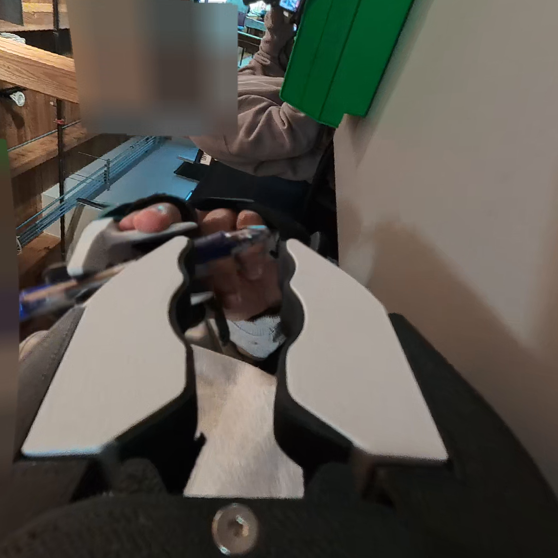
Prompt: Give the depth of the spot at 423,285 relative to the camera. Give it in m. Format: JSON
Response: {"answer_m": 0.180}

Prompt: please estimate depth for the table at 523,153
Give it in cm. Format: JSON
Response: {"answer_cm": 13.8}

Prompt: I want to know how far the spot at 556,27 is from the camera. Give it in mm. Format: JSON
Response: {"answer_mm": 142}

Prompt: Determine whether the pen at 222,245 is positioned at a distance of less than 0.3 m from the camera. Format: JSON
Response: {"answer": true}

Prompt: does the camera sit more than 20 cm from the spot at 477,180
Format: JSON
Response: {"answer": false}

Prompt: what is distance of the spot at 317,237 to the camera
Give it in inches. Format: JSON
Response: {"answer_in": 30.6}

